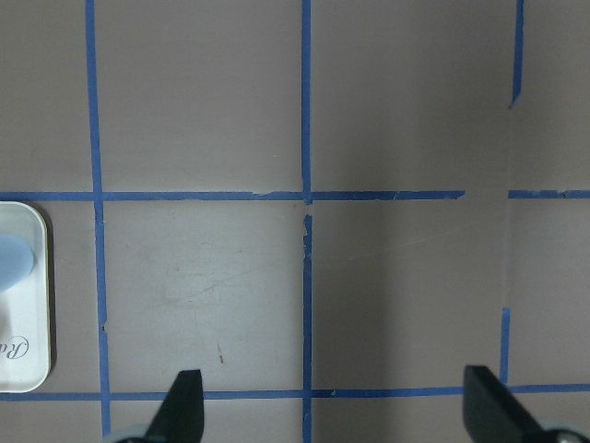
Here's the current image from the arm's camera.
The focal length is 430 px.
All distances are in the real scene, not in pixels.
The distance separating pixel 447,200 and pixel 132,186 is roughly 14.5 inches.
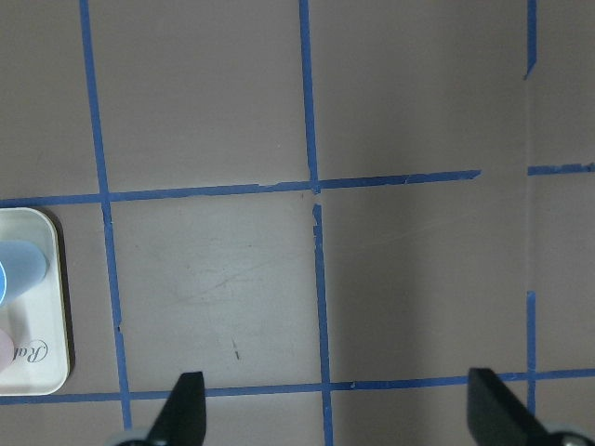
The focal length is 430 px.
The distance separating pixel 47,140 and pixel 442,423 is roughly 22.4 inches.
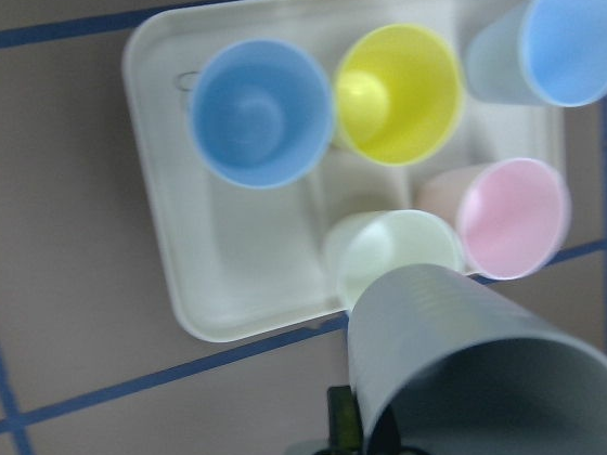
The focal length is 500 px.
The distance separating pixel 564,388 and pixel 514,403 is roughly 1.0 inches.
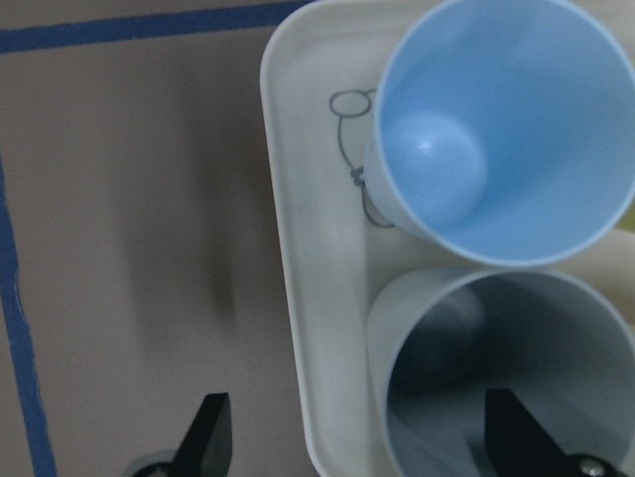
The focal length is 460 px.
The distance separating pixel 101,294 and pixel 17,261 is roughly 1.5 inches.
